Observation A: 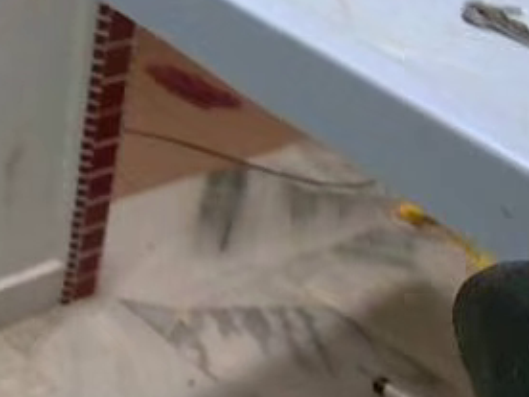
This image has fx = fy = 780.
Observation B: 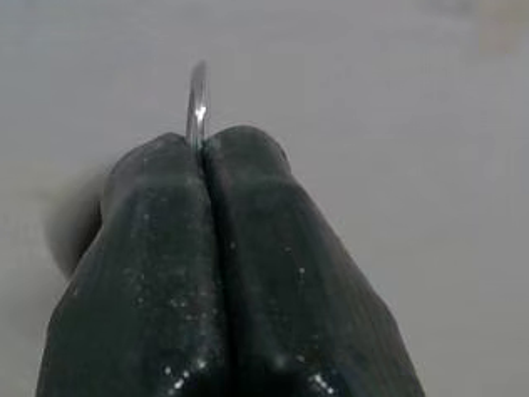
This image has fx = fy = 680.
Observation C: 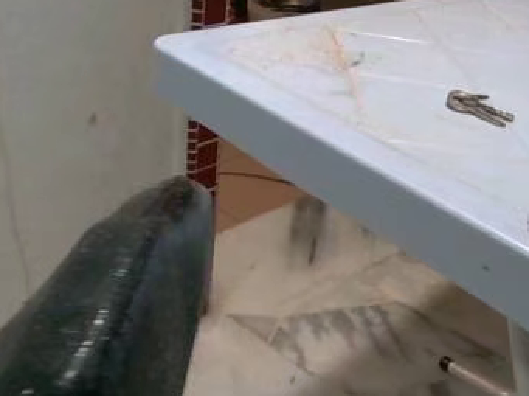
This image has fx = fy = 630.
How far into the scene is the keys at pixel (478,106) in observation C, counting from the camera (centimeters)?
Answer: About 44.5cm.
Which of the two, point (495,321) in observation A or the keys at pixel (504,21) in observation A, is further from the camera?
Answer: The keys at pixel (504,21) in observation A is the more distant one.
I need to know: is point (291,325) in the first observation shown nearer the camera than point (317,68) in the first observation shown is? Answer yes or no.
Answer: no
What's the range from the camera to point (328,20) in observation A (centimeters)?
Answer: Its depth is about 39.0cm.
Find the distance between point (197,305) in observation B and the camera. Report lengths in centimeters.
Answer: Point (197,305) in observation B sits about 6.2cm away.
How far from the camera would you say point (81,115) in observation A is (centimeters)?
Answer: Estimated at 99.6cm.
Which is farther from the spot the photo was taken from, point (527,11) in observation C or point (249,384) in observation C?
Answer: Point (249,384) in observation C, I'd say.
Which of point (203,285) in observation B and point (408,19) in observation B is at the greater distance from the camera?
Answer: Point (408,19) in observation B is more distant.
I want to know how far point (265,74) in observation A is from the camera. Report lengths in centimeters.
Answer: Somewhere near 37.9cm.
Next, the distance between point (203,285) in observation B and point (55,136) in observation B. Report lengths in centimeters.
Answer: They're about 39.7cm apart.
